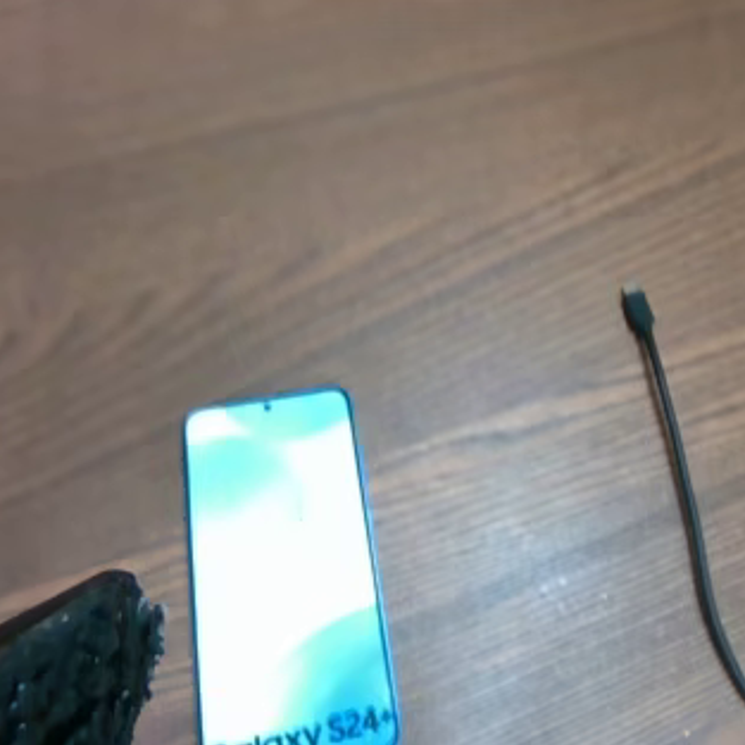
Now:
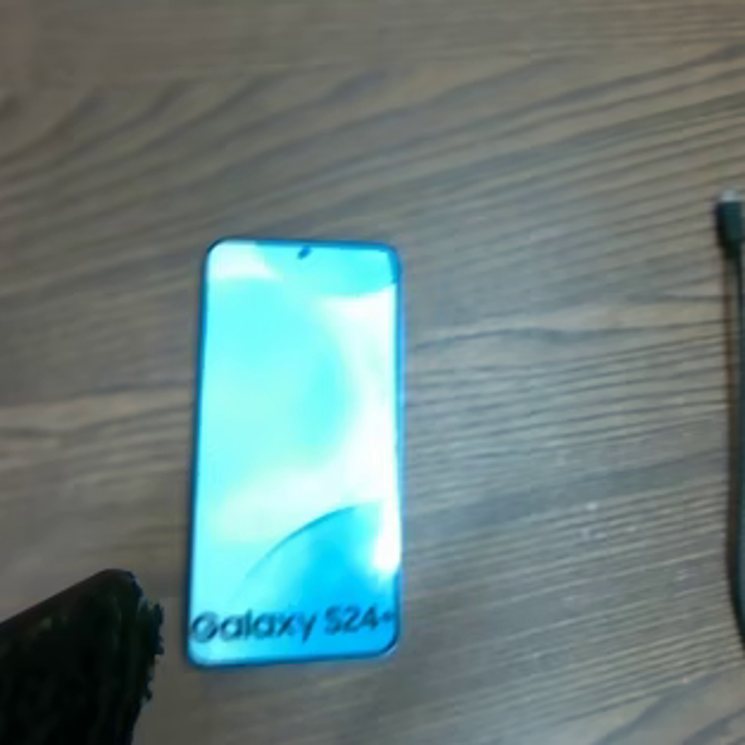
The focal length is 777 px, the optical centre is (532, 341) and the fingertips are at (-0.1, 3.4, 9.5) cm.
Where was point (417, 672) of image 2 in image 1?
out of view
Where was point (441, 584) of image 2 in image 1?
[434, 679]
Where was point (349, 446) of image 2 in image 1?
[327, 568]
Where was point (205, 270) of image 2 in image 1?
[185, 438]
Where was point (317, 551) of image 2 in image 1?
[313, 667]
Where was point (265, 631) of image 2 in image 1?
out of view
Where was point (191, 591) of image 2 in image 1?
[203, 727]
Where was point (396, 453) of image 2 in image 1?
[372, 567]
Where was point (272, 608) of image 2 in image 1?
[278, 728]
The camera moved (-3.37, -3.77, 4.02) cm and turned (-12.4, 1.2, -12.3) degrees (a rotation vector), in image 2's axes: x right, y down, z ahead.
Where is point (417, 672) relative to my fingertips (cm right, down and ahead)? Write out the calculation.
Same point in image 1: out of view, so can't triangulate
Depth by eye ≈ 29.2 cm
Right of the camera = (x - centre x) × depth / focal length = (417 - 532) × 29.2 / 777 = -4.3 cm
Down from the camera = (y - centre y) × depth / focal length = (672 - 341) × 29.2 / 777 = 12.4 cm
Offset = (right, down, depth) - fingertips = (-4.3, 12.4, 29.2) - (-0.1, 3.4, 9.5) = (-4.2, 9.0, 19.7) cm
Between the fingers? no
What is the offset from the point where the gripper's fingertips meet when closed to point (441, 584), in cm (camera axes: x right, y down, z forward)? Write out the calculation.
Same point in image 1: (434, 679)
Lens distortion: small
Without the rotation = (434, 679) rotated by (12.4, -1.2, 12.3) degrees = (376, 468)
Parallax in y = 468 - 584 = -116 px
Pixels from centre = 468 - 341 = 127 px
Depth = (focal length × move down - pixels from centre × move ahead) / parallax = (777 × (-3.77) - 127 × 4.02) / (-116) = (-2929.29 - 510.54) / (-116) = -3439.83 / (-116) = 29.7 cm
Right of the camera = (x - centre x) × depth / focal length = (441 - 532) × 29.7 / 777 = -3.5 cm
Down from the camera = (y - centre y) × depth / focal length = (584 - 341) × 29.7 / 777 = 9.3 cm
Offset = (right, down, depth) - fingertips = (-3.5, 9.3, 29.7) - (-0.1, 3.4, 9.5) = (-3.4, 5.9, 20.2) cm
Between the fingers? no
